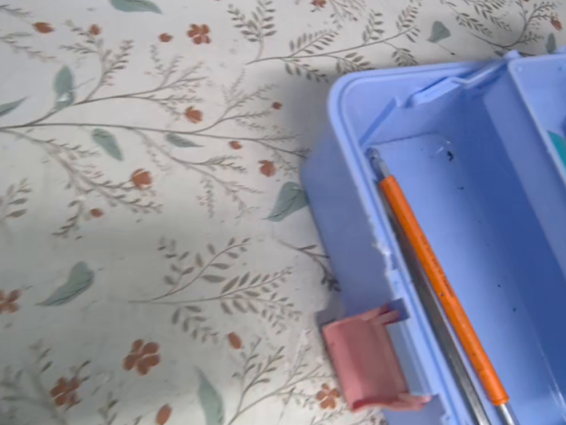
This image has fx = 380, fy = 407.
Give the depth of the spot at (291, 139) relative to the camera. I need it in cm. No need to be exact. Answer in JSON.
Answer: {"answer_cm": 27}
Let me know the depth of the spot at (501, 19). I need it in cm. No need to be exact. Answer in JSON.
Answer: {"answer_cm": 40}
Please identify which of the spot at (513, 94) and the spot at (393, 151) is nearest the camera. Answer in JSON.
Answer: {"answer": "spot at (513, 94)"}
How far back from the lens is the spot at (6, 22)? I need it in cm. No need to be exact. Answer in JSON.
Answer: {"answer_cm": 24}
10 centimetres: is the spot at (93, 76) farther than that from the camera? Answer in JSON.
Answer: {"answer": true}
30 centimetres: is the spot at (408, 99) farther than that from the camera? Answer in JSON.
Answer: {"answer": false}
